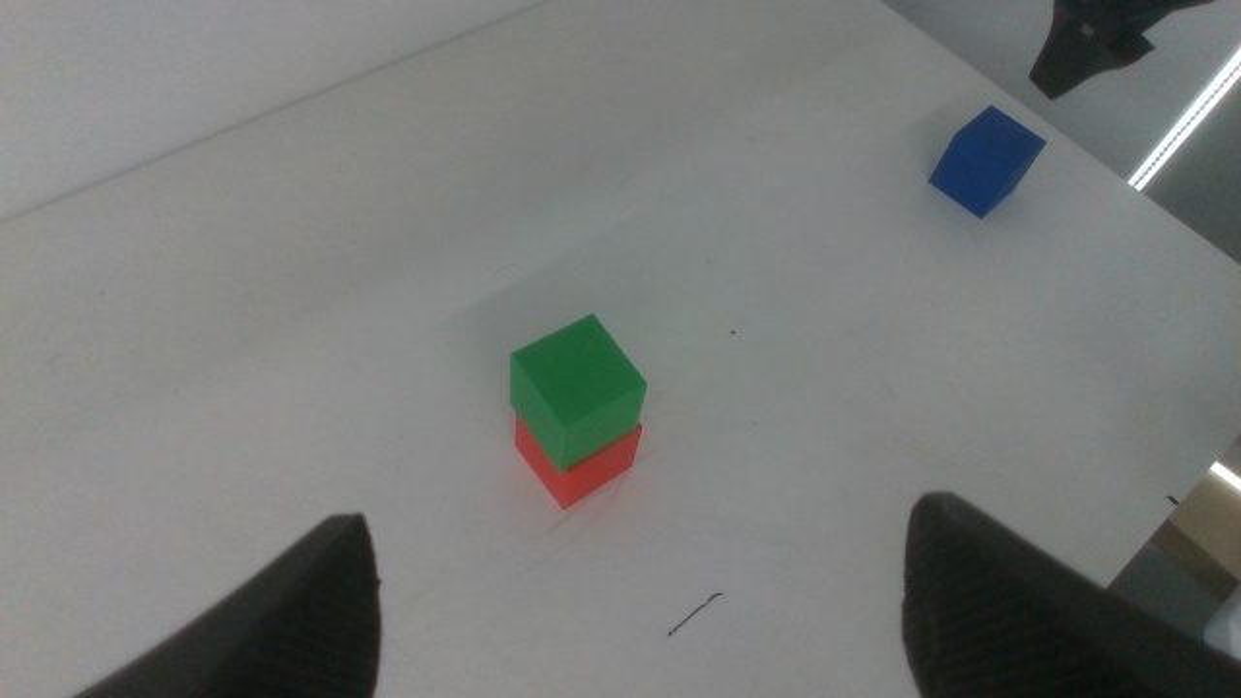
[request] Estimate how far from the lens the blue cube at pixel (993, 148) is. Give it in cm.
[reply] Depth: 64.4 centimeters.
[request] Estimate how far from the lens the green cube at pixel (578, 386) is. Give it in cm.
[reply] Depth: 43.7 centimeters.
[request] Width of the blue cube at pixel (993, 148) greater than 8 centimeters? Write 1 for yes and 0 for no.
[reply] 0
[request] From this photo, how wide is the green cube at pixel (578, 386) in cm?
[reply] Somewhere near 6.2 centimeters.
